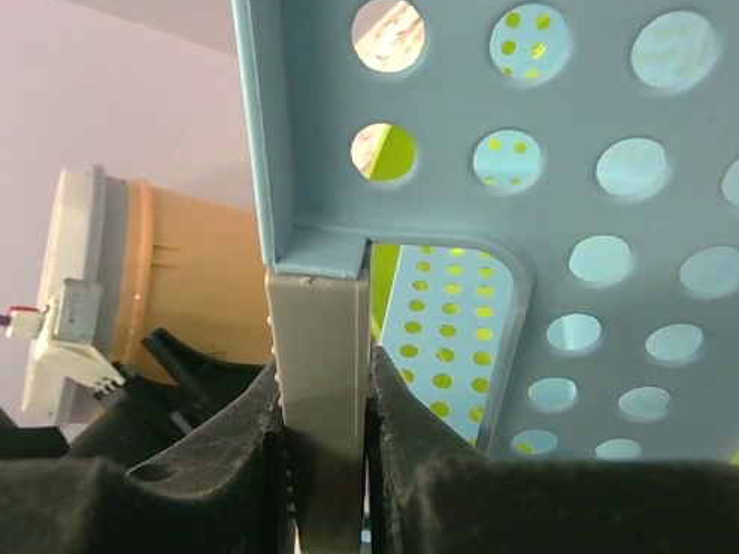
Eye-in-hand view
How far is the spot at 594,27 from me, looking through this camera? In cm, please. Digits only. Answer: 8.2
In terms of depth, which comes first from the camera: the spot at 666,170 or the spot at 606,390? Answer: spot at 666,170
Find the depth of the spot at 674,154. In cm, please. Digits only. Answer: 9.4
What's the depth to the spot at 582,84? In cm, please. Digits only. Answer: 8.7
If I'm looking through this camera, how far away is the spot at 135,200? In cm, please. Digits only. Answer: 47.7
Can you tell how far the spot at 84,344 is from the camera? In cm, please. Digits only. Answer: 37.4
